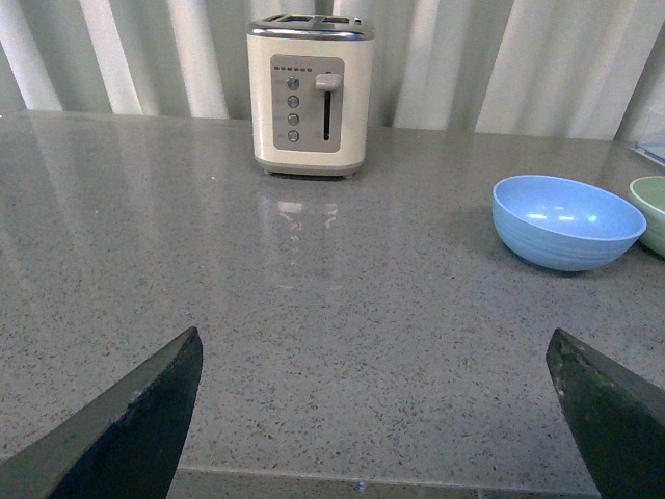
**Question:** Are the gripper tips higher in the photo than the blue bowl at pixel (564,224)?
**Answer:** No.

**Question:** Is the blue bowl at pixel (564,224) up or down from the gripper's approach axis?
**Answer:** Down.

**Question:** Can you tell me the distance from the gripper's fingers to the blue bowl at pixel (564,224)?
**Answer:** 405 mm.

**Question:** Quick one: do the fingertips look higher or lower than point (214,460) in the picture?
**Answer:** Higher.

